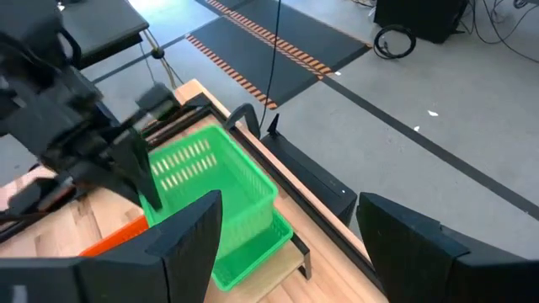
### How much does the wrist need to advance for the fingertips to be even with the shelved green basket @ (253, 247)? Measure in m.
0.225

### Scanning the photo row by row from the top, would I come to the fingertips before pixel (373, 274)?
yes

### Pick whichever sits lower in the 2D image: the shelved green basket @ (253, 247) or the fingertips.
the shelved green basket @ (253, 247)

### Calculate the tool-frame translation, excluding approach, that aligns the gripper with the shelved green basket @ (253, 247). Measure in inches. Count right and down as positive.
-1.2, 8.2

